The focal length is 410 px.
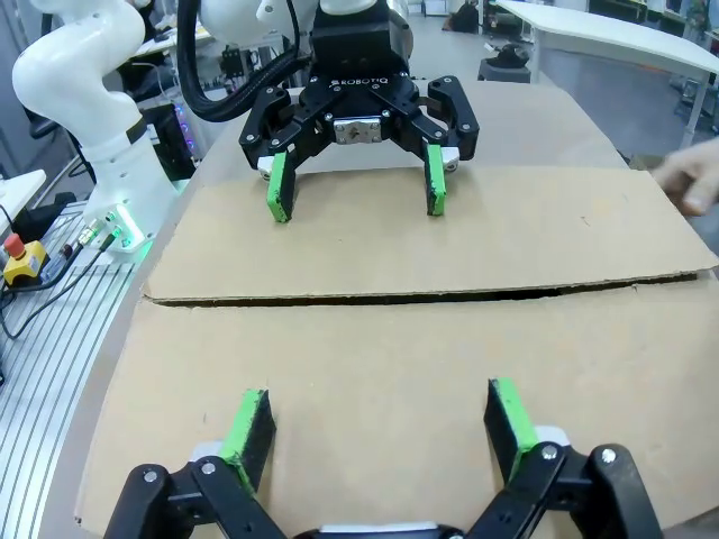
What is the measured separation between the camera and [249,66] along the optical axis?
6.265 feet

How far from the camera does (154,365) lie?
0.164 meters

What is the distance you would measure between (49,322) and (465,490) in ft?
2.286

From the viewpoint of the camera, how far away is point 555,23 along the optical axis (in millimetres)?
1143

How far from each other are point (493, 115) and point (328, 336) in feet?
1.693

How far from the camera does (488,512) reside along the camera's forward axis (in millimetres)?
76

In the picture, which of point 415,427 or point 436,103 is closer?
point 415,427

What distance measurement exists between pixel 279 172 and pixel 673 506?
0.832 feet

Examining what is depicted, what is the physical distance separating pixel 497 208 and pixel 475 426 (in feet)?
0.422

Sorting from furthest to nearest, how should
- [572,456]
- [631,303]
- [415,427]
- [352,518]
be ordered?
[631,303] > [415,427] > [352,518] > [572,456]

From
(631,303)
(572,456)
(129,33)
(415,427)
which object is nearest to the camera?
(572,456)

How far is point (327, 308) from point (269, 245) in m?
0.053

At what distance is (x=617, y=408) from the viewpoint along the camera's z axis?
0.429 ft

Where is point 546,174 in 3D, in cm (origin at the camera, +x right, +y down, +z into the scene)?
(11.8, -6.5, 23.4)

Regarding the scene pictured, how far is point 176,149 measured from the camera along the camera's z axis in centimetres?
181.0

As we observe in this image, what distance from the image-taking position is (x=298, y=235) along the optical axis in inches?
8.35

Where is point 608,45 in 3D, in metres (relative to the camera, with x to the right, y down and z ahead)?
(0.860, -0.807, 1.062)

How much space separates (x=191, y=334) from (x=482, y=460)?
13.5cm

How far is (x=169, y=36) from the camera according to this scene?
5.414 feet

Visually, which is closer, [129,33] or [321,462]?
[321,462]

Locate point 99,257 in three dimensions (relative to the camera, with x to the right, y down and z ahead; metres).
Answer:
(-0.475, -0.036, 0.634)

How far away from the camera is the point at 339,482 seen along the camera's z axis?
0.125 metres

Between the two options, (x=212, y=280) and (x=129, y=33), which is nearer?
(x=212, y=280)
